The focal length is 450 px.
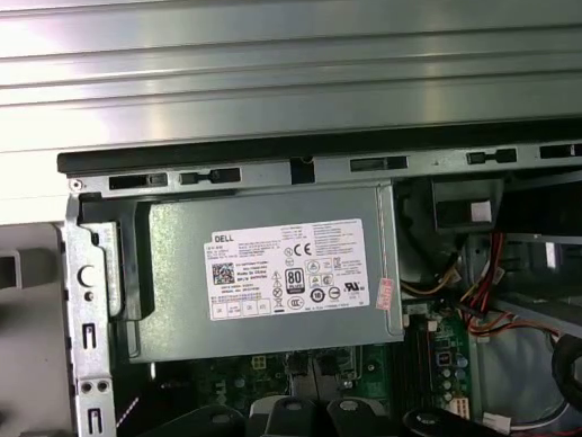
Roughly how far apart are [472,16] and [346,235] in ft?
0.92

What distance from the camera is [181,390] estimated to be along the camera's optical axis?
332 mm

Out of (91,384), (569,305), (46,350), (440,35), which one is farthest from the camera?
(440,35)

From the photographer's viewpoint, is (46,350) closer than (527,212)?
No

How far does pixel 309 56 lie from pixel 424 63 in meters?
0.10

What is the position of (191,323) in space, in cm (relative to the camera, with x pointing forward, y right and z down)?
(21.3, -4.8, 5.0)

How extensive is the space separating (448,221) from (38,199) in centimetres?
32.0

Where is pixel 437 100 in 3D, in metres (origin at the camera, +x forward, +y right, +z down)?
(0.381, 0.125, -0.100)

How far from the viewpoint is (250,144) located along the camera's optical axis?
0.20 m

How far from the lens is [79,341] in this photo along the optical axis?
0.20 metres

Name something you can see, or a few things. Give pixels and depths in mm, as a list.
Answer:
- power supply (180, 322): 212 mm

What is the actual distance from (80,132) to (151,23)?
0.359 ft

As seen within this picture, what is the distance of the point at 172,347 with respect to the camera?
212mm

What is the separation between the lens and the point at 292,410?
112 mm

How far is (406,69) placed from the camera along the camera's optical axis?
1.246 ft

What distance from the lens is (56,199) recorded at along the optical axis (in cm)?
36.4

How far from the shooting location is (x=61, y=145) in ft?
1.20

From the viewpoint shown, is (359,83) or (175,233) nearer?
(175,233)
